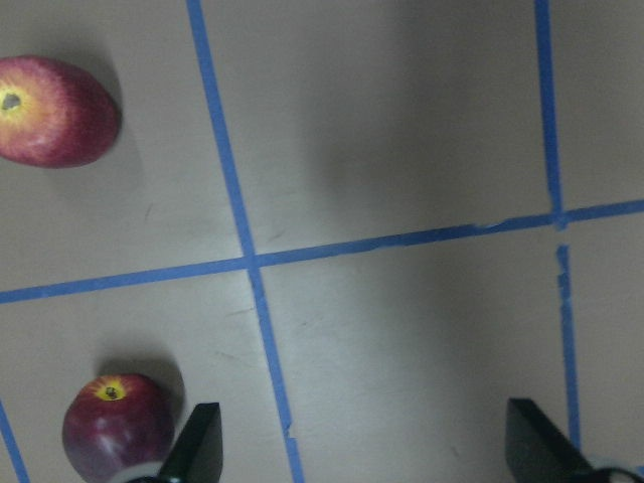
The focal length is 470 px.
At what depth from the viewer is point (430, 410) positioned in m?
0.382

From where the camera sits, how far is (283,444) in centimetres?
38.9

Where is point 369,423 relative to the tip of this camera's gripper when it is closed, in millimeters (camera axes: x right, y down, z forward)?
(25, 91, 225)

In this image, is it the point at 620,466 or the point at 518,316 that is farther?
the point at 620,466

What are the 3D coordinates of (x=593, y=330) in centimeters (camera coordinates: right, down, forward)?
(21.1, 6.9, 36.7)

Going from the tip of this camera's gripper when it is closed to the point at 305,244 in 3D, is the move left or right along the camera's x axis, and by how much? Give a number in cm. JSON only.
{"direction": "left", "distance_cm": 2.7}

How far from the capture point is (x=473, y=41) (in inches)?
12.50

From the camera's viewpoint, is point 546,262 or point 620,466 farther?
point 620,466

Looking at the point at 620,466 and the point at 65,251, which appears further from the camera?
the point at 620,466

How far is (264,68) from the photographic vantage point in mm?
321

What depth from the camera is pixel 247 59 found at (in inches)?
12.57

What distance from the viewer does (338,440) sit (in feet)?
1.275

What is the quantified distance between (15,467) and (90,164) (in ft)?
0.882

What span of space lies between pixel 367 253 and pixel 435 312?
7.1cm

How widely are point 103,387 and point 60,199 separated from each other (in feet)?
0.460

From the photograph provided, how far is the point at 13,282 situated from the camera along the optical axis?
355 millimetres

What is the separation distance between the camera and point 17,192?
1.114ft

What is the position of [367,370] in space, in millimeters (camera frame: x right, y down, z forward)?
(35, 102, 374)

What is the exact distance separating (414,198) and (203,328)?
0.190m

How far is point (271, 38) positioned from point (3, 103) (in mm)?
169

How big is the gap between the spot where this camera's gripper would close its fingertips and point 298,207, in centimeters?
20.4

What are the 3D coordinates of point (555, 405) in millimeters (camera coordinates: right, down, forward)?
(189, 132, 382)

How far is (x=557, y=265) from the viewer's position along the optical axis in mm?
354

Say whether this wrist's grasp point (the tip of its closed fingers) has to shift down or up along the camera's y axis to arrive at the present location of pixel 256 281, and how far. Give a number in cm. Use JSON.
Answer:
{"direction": "up", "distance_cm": 2.9}

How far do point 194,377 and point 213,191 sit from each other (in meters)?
0.151
